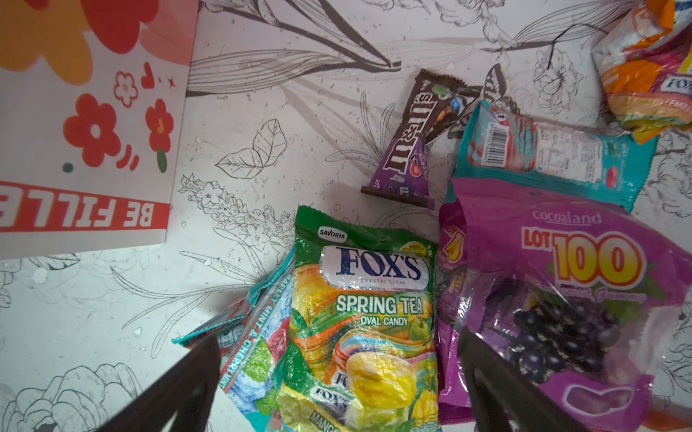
Is pixel column 513, row 305 farther from the camera than pixel column 406, row 107? Write 1 for yes and 0 for no.
0
Is pixel column 378, row 337 farther from the camera than pixel column 406, row 123? Write 1 for yes and 0 for no.
0
What's the depth of pixel column 187, row 55 in this frame, in centimeters?
Roughly 20.9 centimetres.
Pixel column 393, row 55 — depth, in centimeters?
The depth is 23.7 centimetres.
Give me the depth of pixel column 170, row 292. [centimeters]
It's 20.7 centimetres away.
If you measured straight from pixel column 406, row 107 to pixel column 170, row 292 with a ruler, what would you get, in centimeters?
Estimated: 25.6 centimetres.
Q: distance between pixel column 406, row 123 and pixel column 513, row 305, in centimeters?
Just about 15.2 centimetres.
